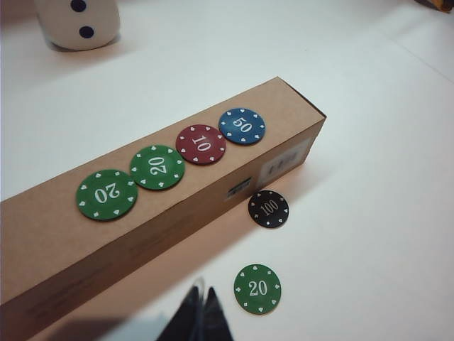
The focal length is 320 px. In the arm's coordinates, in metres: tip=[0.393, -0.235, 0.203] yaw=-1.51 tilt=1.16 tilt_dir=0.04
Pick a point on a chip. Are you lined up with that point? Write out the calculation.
Chip: at (269, 209)
Going straight down, the gripper lands: below the picture
Offset right in the picture ≈ 0.053 m
Offset up in the picture ≈ 0.130 m
Picture right, in the arm's axes = (cos(yaw), sin(yaw)) = (cos(-1.51), sin(-1.51)) = (0.061, -0.998)
Picture up, in the arm's axes = (-sin(yaw), cos(yaw)) = (0.998, 0.061)
Move = offset right · picture right + offset up · picture up = 0.053 · (0.061, -0.998) + 0.130 · (0.998, 0.061) = (0.133, -0.045) m
New position = tip + move = (0.393, -0.235) + (0.133, -0.045) = (0.526, -0.280) m
Distance to move = √(0.133² + (-0.045)²) = 0.140 m
Lined up (within 0.02 m)? 0.140 ≥ 0.02, so no
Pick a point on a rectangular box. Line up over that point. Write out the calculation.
Rectangular box: at (42, 242)
Going straight down, the gripper lands: below the picture
Offset right in the picture ≈ -0.101 m
Offset up in the picture ≈ 0.056 m
Picture right, in the arm's axes = (cos(yaw), sin(yaw)) = (cos(-1.51), sin(-1.51)) = (0.061, -0.998)
Picture up, in the arm's axes = (-sin(yaw), cos(yaw)) = (0.998, 0.061)
Move = offset right · picture right + offset up · picture up = -0.101 · (0.061, -0.998) + 0.056 · (0.998, 0.061) = (0.050, 0.104) m
New position = tip + move = (0.393, -0.235) + (0.050, 0.104) = (0.443, -0.131) m
Distance to move = √(0.050² + 0.104²) = 0.115 m
Lined up before the move (within 0.02 m)? 0.115 ≥ 0.02, so no
